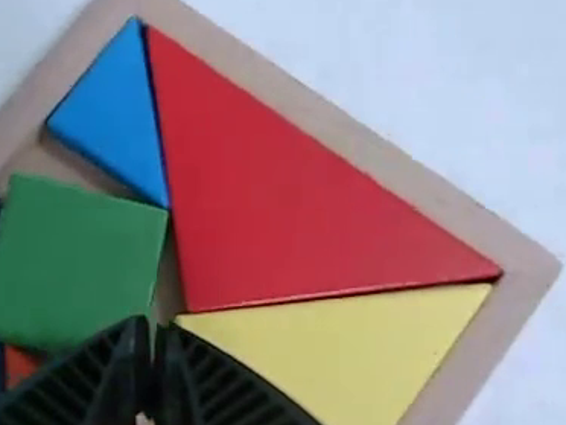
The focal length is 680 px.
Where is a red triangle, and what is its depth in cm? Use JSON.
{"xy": [291, 195], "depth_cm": 15.6}
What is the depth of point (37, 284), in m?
0.15
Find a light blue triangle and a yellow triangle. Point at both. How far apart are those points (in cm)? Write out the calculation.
Light blue triangle: pixel (114, 121), depth ≈ 16.0 cm
Yellow triangle: pixel (338, 348), depth ≈ 14.8 cm
Difference across the image ≈ 7.1 cm
Depth difference = 16.0 - 14.8 = 1.2 cm
Total distance = √(difference across the image² + depth difference²) = √(7.1² + 1.2²) = 7.2 cm
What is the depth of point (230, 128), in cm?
16.0
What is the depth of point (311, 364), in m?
0.15
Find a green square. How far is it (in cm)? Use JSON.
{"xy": [72, 259], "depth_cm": 14.8}
